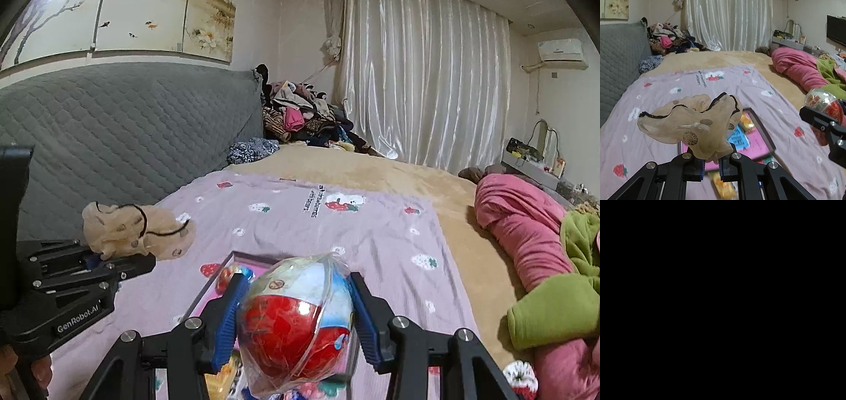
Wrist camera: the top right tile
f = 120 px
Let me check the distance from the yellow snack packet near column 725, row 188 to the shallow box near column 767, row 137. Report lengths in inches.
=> about 9.2 in
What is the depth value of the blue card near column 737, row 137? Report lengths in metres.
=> about 0.410 m
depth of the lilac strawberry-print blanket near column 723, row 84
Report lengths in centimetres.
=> about 70.8 cm
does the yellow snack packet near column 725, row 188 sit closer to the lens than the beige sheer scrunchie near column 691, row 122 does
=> no
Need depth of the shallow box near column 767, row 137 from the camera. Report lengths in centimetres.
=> about 39.3 cm
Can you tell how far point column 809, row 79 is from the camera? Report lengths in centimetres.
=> about 65.3 cm
